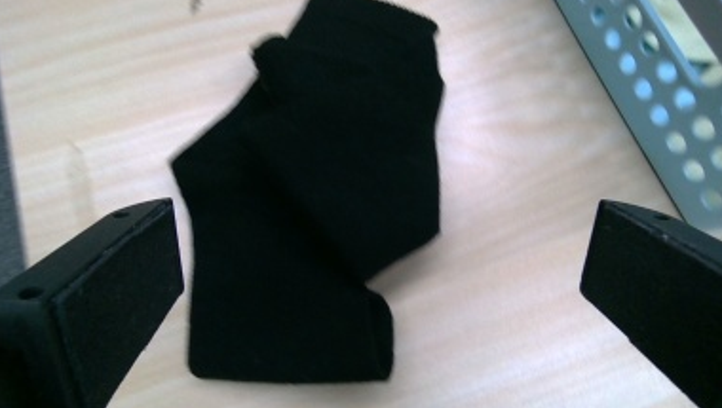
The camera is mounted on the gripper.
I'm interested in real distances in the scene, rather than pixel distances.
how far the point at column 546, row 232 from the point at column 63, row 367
approximately 8.0 inches

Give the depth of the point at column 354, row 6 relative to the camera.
approximately 9.1 inches

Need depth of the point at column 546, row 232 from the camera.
approximately 8.2 inches

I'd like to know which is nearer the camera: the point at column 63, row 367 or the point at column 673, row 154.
the point at column 63, row 367

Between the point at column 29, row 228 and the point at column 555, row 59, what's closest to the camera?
the point at column 29, row 228

